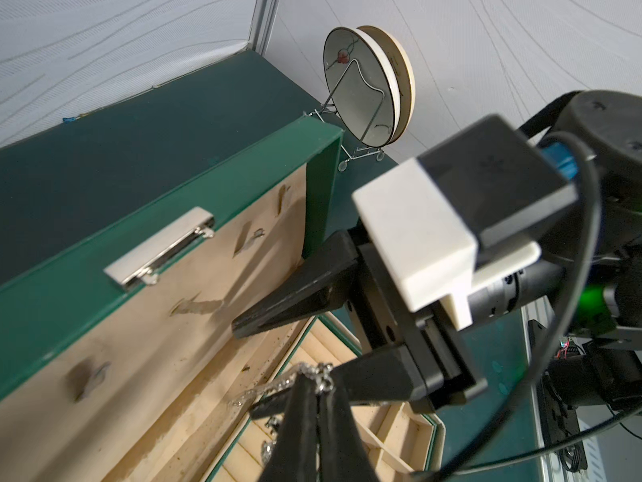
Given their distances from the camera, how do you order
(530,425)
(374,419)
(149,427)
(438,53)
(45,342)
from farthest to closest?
(438,53)
(530,425)
(374,419)
(149,427)
(45,342)

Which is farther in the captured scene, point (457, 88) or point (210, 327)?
point (457, 88)

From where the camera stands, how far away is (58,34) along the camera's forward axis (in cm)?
27.5

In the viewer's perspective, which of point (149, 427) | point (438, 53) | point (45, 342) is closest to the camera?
point (45, 342)

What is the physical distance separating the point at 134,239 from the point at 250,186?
0.153ft

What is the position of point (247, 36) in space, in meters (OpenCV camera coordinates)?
(-0.155, -0.403, 0.557)

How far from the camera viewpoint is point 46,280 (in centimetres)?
7.7

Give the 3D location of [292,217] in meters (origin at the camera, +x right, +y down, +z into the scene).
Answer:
(-0.020, -0.015, 0.185)

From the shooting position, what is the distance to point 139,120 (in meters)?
0.350

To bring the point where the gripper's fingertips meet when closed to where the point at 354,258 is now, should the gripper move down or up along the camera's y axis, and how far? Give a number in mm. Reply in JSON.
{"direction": "up", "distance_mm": 40}

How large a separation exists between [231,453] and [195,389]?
0.052 metres

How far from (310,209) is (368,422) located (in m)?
0.191

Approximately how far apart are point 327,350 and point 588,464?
0.464 m

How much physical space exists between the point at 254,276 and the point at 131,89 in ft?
1.249

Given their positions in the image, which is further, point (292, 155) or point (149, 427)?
point (149, 427)

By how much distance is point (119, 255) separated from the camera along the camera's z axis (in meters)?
0.085

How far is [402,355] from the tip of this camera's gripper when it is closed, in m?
0.043

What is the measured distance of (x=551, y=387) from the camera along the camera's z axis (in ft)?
1.411

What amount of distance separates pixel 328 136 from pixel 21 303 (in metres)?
0.137

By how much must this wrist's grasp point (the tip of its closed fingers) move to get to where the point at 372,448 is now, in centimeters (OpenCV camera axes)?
(4.6, 12.4, 14.7)

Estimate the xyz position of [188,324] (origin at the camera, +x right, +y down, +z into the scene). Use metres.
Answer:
(-0.070, 0.041, 0.143)

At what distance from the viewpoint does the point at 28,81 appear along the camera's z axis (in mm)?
272

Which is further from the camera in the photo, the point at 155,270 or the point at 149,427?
the point at 149,427

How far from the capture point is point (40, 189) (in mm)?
262

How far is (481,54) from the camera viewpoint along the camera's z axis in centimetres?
45.3

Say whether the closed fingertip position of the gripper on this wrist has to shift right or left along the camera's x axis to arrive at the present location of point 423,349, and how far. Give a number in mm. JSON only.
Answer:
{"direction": "right", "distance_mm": 46}

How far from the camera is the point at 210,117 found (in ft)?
1.343
